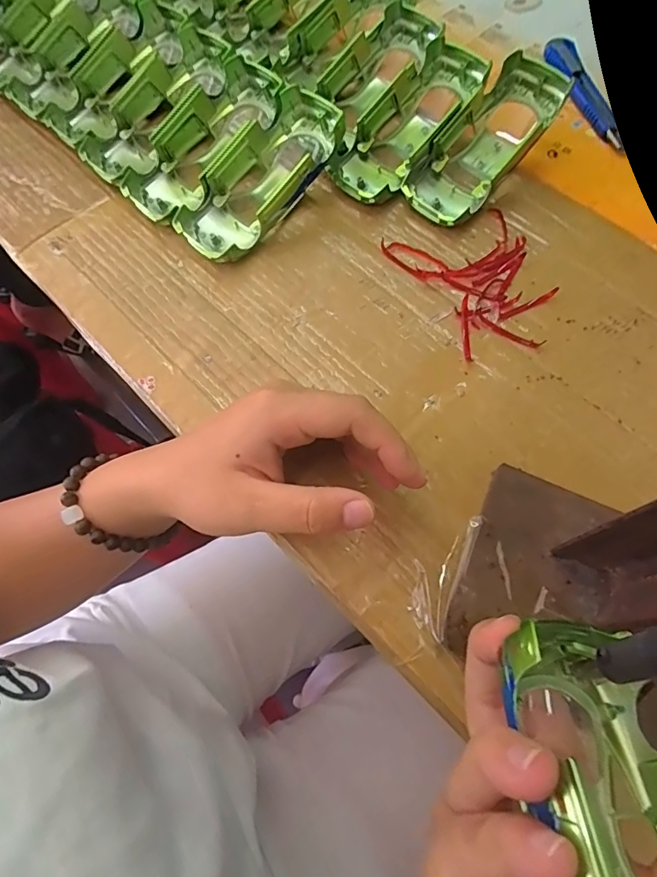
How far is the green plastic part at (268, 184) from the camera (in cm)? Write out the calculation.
Opposite edges: (319, 97), (200, 254)
True size ≈ 13.6 cm
Size in the image = √((319 − 200)² + (254 − 97)²) = 197 px
Focal length ≈ 480 px
Distance from the camera = focal length × true size / size in the image = 480 × 13.6 / 197 = 33.1 cm
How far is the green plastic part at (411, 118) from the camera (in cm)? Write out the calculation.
Opposite edges: (466, 51), (348, 195)
True size ≈ 13.8 cm
Size in the image = √((466 − 348)² + (195 − 51)²) = 186 px
Distance from the camera = focal length × true size / size in the image = 480 × 13.8 / 186 = 35.6 cm
